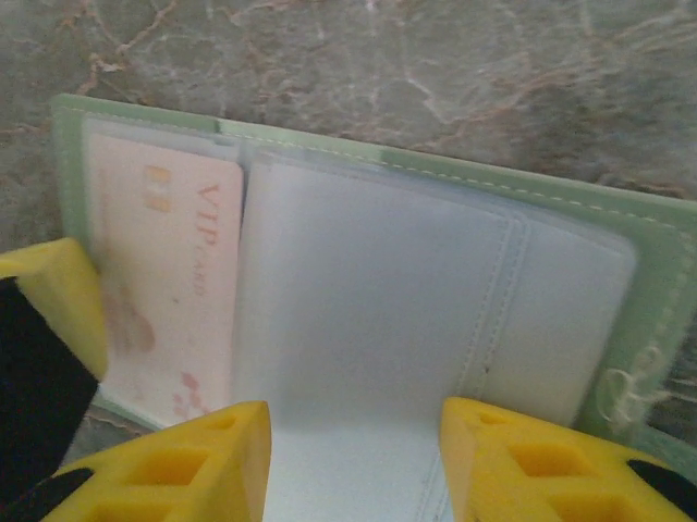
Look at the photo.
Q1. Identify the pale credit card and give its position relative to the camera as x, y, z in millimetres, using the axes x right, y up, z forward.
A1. [-50, -6, 117]

